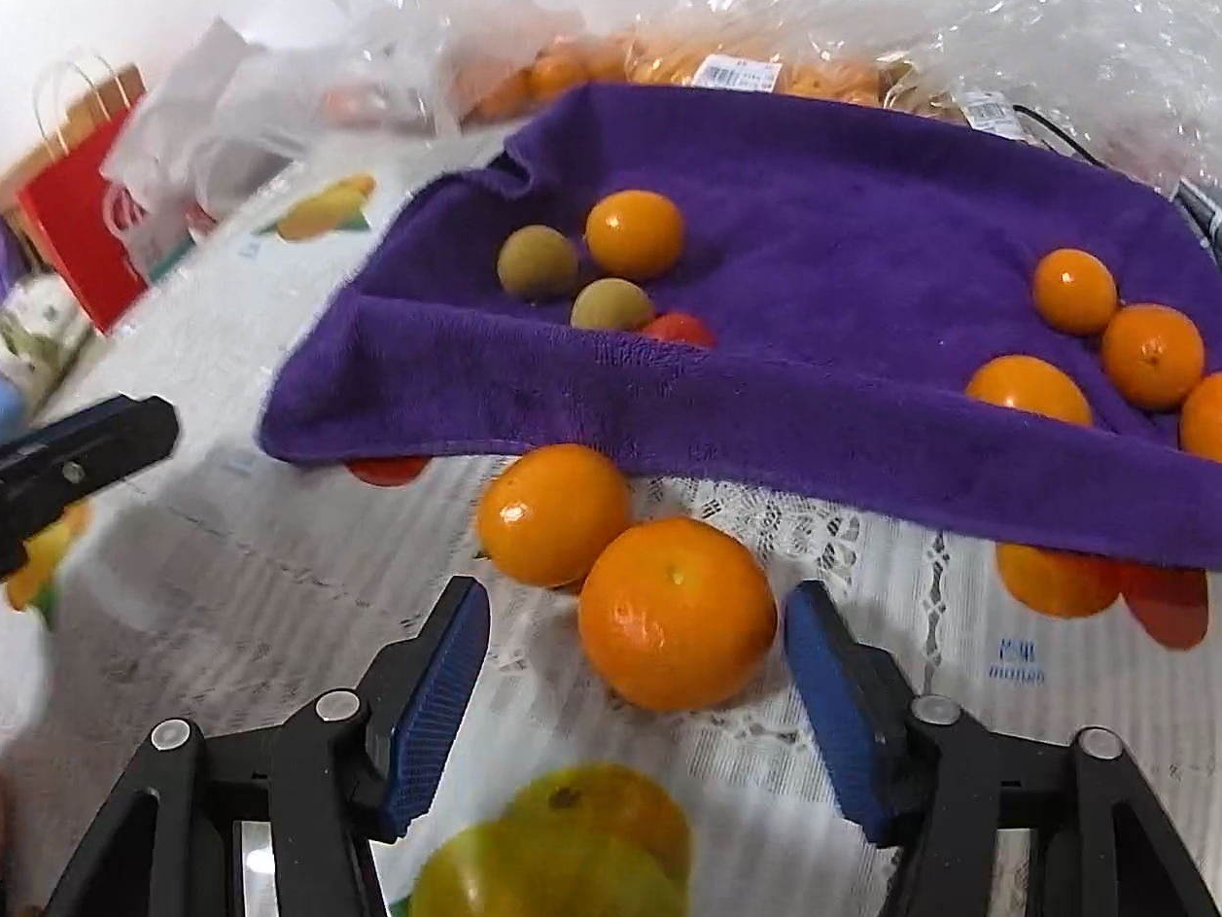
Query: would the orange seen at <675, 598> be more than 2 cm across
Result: Yes
